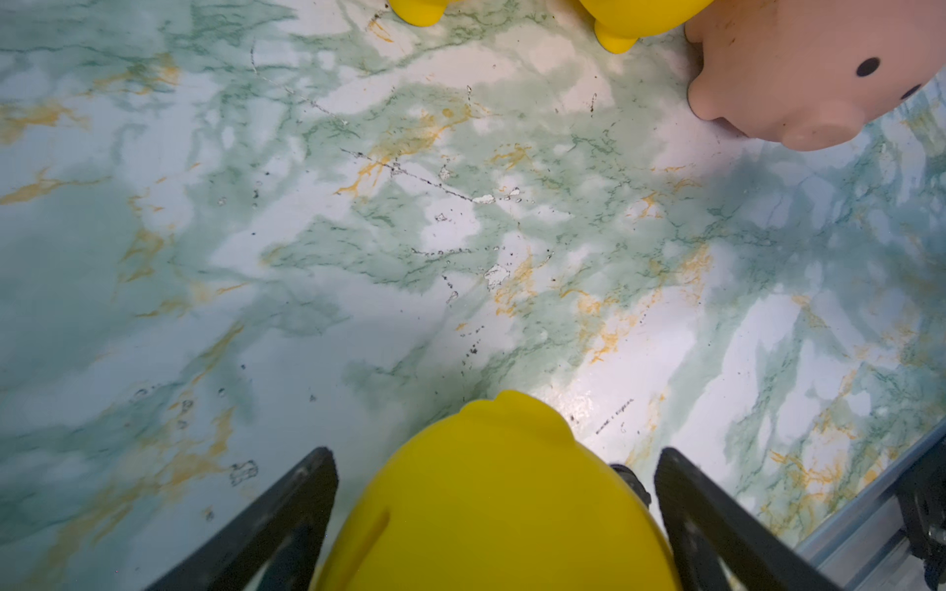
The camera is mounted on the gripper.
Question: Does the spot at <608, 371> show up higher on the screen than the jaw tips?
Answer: Yes.

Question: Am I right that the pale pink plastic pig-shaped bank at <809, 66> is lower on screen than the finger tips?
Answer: No.

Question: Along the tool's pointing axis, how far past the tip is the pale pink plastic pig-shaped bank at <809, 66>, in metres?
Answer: The forward distance from the fingertips along the approach axis to the pale pink plastic pig-shaped bank at <809, 66> is 0.121 m.

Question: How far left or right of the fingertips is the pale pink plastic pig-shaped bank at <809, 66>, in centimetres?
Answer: The lateral move that lines the hand up with the pale pink plastic pig-shaped bank at <809, 66> is 15.3 cm right.

